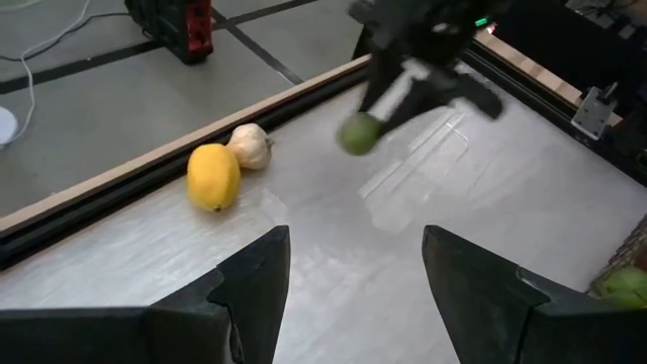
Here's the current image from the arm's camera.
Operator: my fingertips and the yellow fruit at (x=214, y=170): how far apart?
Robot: 0.215 meters
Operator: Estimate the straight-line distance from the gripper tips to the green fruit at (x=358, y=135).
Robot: 0.212 meters
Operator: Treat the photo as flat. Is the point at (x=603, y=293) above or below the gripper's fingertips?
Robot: below
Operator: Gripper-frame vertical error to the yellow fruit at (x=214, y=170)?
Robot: down: 0.031 meters
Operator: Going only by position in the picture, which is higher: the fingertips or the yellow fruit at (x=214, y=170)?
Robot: the yellow fruit at (x=214, y=170)
